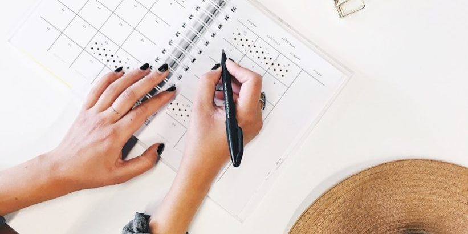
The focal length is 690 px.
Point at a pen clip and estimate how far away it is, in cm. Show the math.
Location: (239, 147)
Edge pixels: (237, 166), (240, 126)
Apparent size = √((240 − 237)² + (166 − 126)²) = 40 px
Physical size ≈ 4.5 cm
Depth = focal length × physical size / apparent size = 690 × 4.5 / 40 = 77.6 cm
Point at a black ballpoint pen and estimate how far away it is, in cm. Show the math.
Location: (231, 118)
Edge pixels: (223, 49), (238, 166)
Apparent size = √((238 − 223)² + (166 − 49)²) = 118 px
Physical size ≈ 13.1 cm
Depth = focal length × physical size / apparent size = 690 × 13.1 / 118 = 76.6 cm
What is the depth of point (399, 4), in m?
0.832
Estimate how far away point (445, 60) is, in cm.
83.1
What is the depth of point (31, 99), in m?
0.834
